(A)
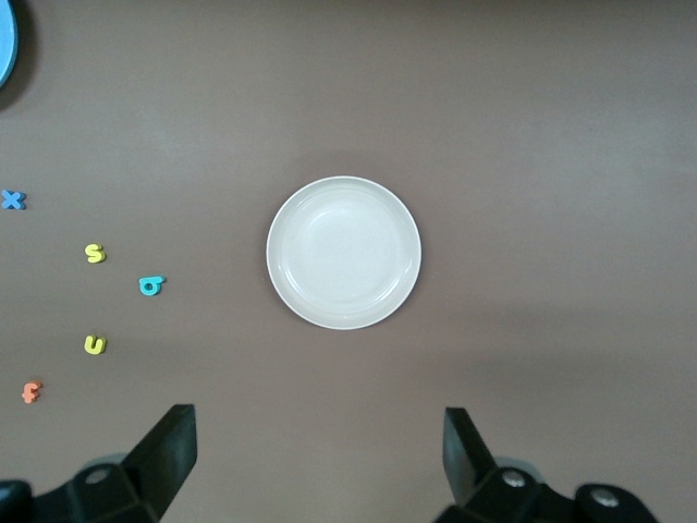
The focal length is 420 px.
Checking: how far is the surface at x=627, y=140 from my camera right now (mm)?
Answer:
544mm.
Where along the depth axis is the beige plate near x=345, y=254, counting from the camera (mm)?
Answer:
560mm.
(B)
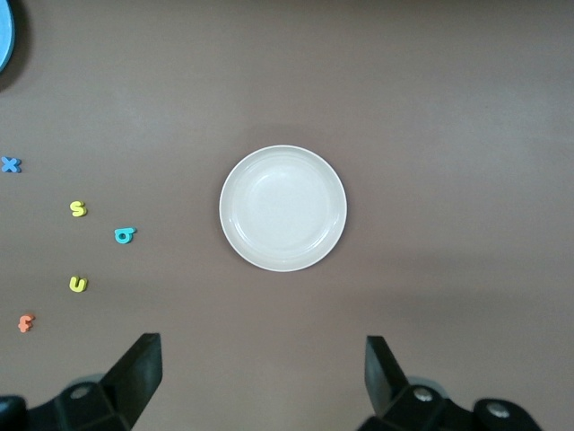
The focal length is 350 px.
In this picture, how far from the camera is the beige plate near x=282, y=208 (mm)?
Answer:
560mm.
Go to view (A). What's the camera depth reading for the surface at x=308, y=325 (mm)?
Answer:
578mm.
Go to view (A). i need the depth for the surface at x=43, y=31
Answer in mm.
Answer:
538mm.
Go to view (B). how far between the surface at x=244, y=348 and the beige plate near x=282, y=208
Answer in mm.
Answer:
251mm.
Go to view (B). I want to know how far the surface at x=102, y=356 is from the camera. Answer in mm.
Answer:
603mm.
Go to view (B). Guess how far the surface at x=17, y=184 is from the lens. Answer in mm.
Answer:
566mm.
